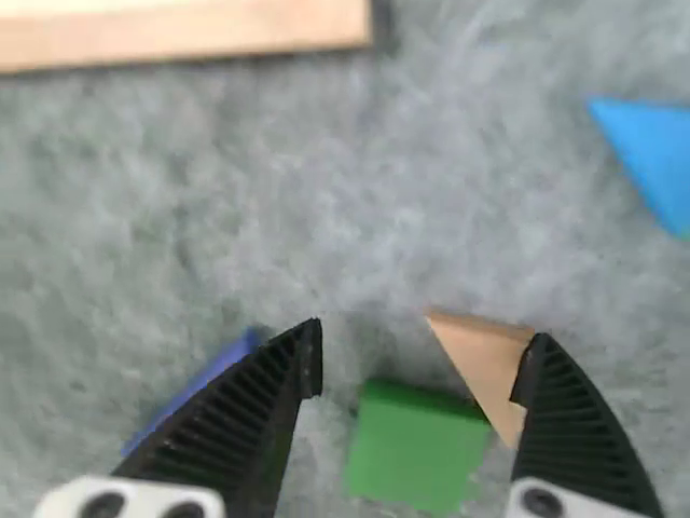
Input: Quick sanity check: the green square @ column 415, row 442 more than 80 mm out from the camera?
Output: Yes.
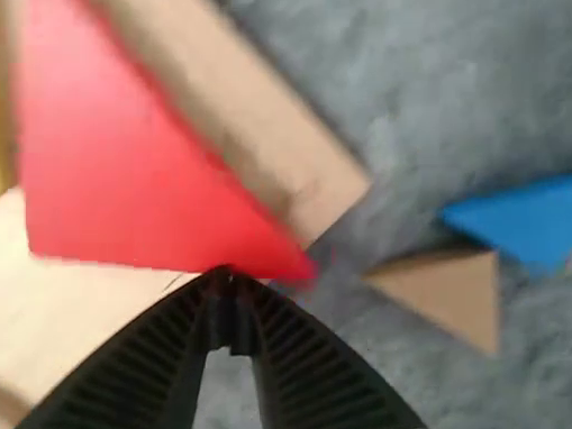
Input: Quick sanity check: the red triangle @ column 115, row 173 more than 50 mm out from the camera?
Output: Yes.
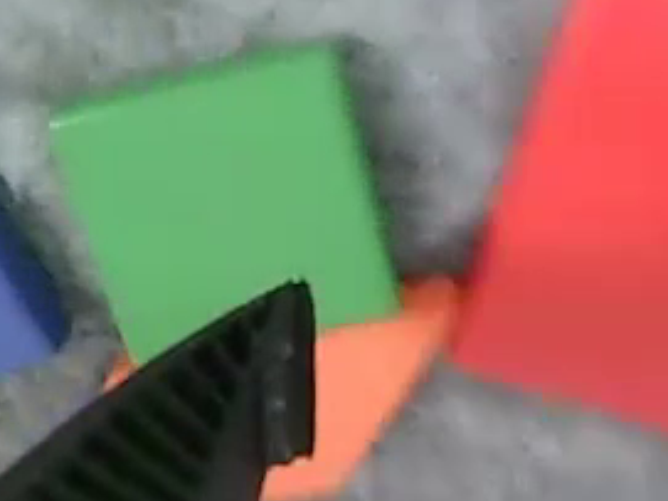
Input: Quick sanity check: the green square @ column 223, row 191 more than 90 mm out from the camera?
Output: Yes.
